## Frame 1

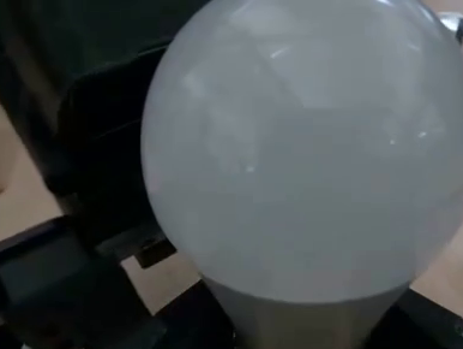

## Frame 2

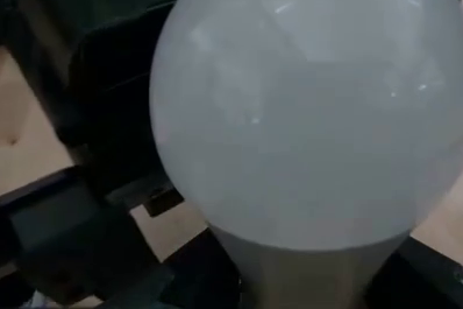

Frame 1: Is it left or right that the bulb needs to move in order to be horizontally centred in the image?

Left

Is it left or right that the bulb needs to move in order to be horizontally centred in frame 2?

Left

